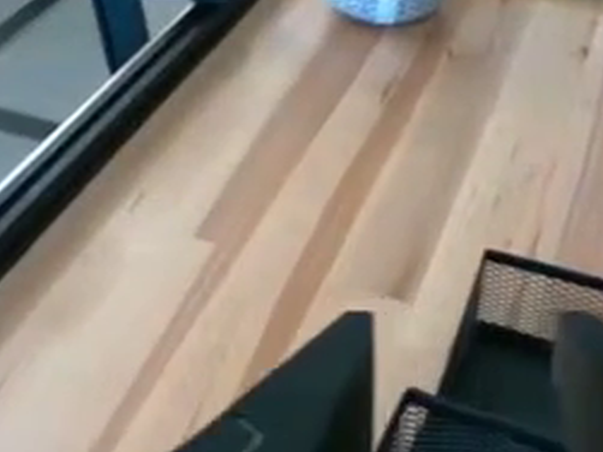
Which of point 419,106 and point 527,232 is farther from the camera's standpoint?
point 419,106

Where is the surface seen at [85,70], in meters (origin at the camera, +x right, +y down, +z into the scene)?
(-0.553, -0.404, 2.112)

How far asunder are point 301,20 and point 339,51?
0.048 m

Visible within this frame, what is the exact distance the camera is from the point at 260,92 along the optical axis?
48.4 centimetres

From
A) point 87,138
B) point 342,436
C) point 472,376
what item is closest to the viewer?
point 342,436

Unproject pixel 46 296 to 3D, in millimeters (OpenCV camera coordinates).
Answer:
(-115, 32, 376)

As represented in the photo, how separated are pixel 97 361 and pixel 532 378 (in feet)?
0.610

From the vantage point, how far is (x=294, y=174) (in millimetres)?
427

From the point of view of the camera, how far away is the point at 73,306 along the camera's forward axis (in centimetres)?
37.1

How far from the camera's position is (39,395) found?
0.339 metres

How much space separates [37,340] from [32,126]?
1697 millimetres

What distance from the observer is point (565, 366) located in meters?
0.097

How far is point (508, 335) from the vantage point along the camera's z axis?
0.339 metres

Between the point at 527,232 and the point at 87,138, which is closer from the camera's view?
the point at 527,232

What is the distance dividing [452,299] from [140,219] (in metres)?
0.163

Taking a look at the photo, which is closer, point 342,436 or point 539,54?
point 342,436

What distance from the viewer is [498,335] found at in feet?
1.114

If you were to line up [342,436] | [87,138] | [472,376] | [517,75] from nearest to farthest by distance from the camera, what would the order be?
[342,436] < [472,376] < [87,138] < [517,75]

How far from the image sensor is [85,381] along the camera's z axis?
0.342 metres

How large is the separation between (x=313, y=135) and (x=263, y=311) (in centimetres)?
13.0

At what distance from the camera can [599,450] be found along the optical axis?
8.5cm

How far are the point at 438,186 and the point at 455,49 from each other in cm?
13.8

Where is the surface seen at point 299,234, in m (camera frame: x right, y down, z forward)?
(0.000, 0.004, 0.394)
